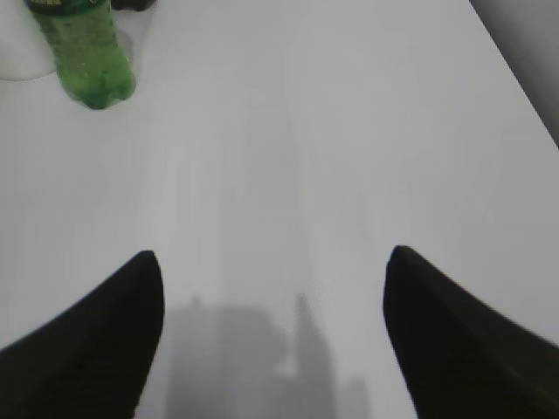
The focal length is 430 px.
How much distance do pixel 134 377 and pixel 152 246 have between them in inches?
7.39

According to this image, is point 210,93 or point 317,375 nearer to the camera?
point 317,375

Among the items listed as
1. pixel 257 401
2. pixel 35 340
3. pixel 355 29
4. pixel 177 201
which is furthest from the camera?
pixel 355 29

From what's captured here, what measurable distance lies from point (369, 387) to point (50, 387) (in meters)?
0.20

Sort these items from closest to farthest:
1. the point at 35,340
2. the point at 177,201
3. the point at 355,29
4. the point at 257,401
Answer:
the point at 35,340
the point at 257,401
the point at 177,201
the point at 355,29

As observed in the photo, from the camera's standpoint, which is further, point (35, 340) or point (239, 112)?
point (239, 112)

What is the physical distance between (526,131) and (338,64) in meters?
0.17

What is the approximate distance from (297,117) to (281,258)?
0.13 meters

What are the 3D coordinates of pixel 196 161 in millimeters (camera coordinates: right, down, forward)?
(-63, -24, 319)

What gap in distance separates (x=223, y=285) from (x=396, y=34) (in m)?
0.30

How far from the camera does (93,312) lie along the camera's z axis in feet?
0.28

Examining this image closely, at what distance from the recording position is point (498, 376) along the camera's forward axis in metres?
0.07

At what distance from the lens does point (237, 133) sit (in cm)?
33.6

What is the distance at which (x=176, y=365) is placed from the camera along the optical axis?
0.781 feet

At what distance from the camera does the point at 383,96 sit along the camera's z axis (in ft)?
1.20

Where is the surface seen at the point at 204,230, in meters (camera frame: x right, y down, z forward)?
(-0.051, 0.025, 0.286)

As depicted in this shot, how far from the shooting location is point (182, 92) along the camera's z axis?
1.178ft

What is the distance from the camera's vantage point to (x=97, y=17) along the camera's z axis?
0.28 metres

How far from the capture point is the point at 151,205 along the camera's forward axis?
0.30 meters

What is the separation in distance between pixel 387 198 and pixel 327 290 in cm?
8.4

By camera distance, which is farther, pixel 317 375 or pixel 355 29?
pixel 355 29

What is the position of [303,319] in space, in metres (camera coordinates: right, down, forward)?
(0.013, 0.075, 0.255)

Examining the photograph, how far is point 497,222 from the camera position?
0.30 meters
